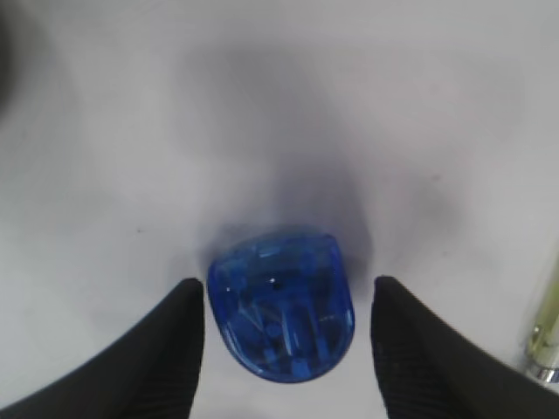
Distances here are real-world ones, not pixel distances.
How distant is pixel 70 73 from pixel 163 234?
4.7 cm

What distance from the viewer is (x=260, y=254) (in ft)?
0.365

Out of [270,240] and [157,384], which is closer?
[157,384]

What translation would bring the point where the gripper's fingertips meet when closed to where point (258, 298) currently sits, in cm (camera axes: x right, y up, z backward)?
(-0.8, 0.5, 0.9)

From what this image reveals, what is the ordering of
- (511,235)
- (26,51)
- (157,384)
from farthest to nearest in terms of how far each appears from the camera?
(511,235)
(26,51)
(157,384)

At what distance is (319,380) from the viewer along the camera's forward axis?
0.144 meters

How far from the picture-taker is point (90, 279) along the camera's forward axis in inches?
4.98

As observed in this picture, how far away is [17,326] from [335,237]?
10.1cm

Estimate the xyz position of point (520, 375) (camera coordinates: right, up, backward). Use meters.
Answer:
(0.041, -0.031, -0.074)

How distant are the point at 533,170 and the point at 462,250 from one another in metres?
0.029

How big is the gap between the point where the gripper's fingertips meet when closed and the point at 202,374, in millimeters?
44

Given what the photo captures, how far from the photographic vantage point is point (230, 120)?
0.357 ft

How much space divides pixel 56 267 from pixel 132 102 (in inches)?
2.16

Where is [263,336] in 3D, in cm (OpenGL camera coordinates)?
(-0.4, -3.8, -11.5)

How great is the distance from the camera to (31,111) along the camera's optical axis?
107mm

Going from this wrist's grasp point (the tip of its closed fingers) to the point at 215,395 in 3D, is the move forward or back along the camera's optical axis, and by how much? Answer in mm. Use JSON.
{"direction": "forward", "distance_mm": 25}

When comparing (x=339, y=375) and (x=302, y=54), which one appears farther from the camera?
(x=339, y=375)

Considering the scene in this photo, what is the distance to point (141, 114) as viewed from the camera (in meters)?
0.108

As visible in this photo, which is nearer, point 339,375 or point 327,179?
point 327,179

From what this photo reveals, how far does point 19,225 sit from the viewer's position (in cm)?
11.9

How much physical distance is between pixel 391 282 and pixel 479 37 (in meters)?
0.064

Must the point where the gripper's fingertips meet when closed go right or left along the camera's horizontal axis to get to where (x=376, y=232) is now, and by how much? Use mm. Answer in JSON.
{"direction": "right", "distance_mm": 25}

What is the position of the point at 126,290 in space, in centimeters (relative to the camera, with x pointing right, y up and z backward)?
(-4.6, -2.8, -12.8)

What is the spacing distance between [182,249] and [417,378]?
2.73 inches

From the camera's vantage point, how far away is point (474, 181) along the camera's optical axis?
11.7 centimetres

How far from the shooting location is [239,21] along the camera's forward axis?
100 mm

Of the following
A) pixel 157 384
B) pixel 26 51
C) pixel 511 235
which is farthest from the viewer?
pixel 511 235
